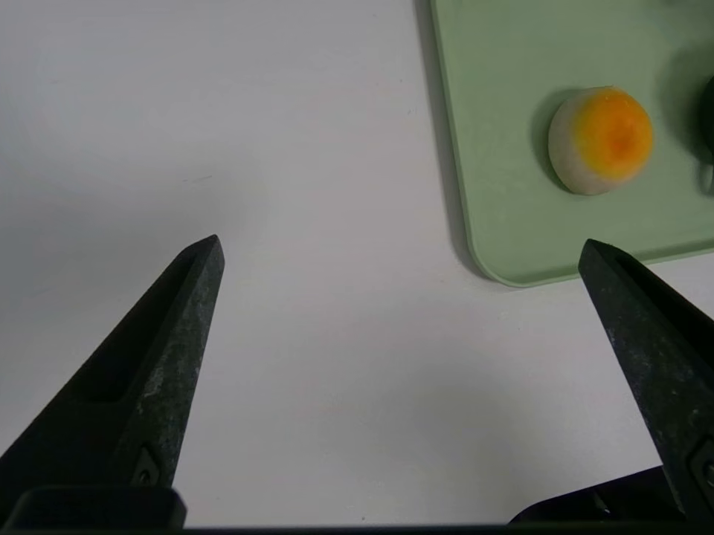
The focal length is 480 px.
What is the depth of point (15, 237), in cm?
24.6
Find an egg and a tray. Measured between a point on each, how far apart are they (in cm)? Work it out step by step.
Egg: pixel (599, 131), depth ≈ 28.0 cm
Tray: pixel (536, 49), depth ≈ 30.7 cm
Gap in the image plane ≈ 6.6 cm
Depth gap = 30.7 - 28.0 = 2.7 cm
Total distance = √(gap in the image plane² + depth gap²) = √(6.6² + 2.7²) = 7.1 cm
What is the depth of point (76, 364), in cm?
25.3
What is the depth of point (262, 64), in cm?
27.3
